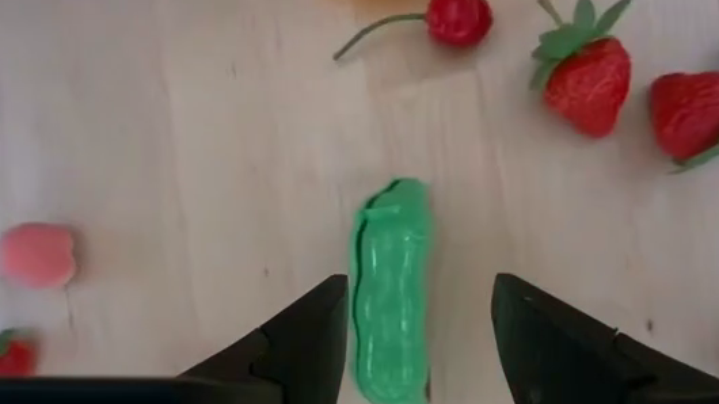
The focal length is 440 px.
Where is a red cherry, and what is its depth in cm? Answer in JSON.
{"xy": [456, 10], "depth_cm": 16.8}
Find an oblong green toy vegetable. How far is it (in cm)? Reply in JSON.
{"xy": [391, 297], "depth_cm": 15.6}
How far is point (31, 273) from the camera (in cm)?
18.9
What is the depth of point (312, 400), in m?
0.084
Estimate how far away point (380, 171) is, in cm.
18.6
